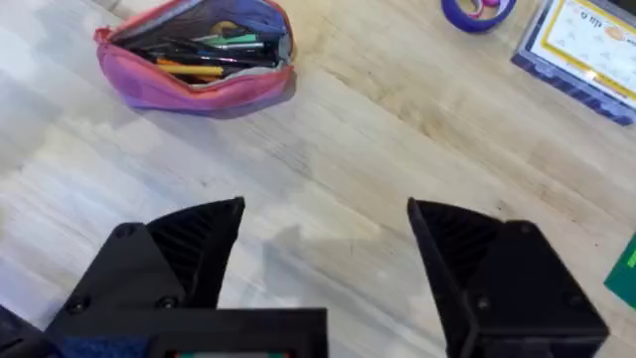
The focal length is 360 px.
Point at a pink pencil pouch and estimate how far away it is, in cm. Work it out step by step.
Pixel: (149, 88)
Endpoints: (97, 55), (290, 55)
Span in the image = 290 - 97 = 193 px
Physical span: about 21.1 cm
Depth = focal length * physical span / span in the image = 360 * 21.1 / 193 = 39.4 cm
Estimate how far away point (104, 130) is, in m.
0.455
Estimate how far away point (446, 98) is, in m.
0.499
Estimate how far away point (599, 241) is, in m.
0.488
